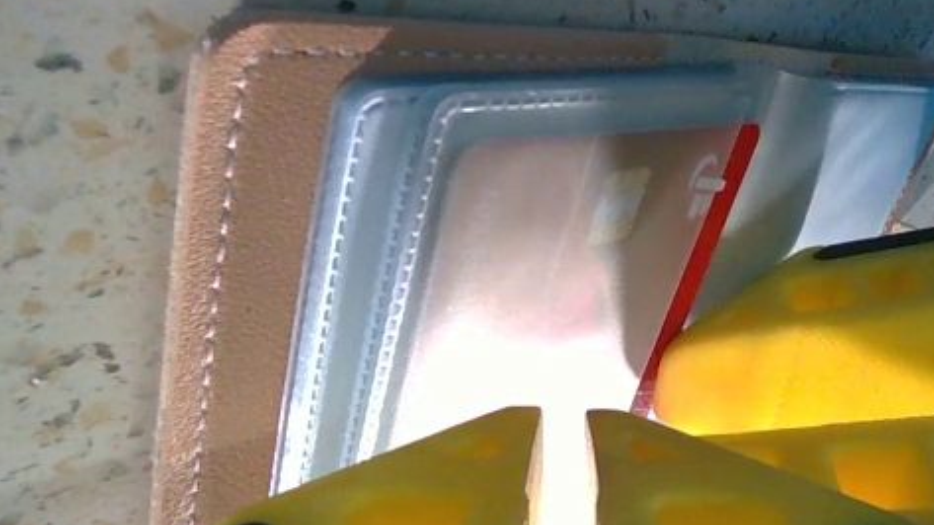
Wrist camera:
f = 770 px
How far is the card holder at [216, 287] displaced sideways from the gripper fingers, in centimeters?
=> Looks like 3.3 centimeters left.
